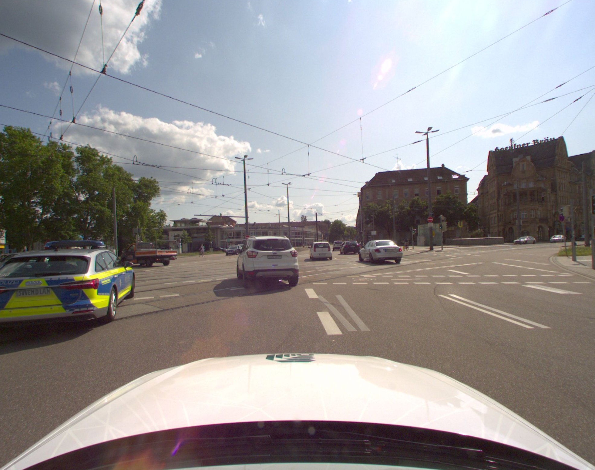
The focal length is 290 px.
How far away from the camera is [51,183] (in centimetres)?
4173

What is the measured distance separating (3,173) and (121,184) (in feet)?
55.6

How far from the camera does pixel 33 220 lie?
4169 centimetres

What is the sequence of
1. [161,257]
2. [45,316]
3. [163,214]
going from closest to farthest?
[45,316] → [161,257] → [163,214]

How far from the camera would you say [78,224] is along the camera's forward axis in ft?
169

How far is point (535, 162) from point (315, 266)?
269 ft

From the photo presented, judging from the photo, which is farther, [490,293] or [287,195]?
[287,195]

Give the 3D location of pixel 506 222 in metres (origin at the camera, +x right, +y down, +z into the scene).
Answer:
(53.22, -2.98, 77.56)

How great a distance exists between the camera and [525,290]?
28.0 ft

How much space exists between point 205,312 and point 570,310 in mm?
7639

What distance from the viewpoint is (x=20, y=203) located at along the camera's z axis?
4380 centimetres

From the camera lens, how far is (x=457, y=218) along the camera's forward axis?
67.7m

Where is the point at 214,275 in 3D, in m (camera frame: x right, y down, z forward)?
(-4.01, 1.94, 13.95)

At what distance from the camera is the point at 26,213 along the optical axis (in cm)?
4138

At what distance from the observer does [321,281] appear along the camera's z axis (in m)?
10.5

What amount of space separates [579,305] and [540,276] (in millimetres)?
5649

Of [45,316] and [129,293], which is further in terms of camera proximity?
[129,293]

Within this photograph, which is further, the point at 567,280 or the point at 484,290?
the point at 567,280

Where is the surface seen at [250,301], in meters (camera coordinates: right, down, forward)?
(-1.19, 1.63, 7.20)

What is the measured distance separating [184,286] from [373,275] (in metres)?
7.44

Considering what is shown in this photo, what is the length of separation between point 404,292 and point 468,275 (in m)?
5.31

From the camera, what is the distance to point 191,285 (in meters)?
10.5

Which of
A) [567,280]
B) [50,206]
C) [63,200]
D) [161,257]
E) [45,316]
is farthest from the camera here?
[50,206]
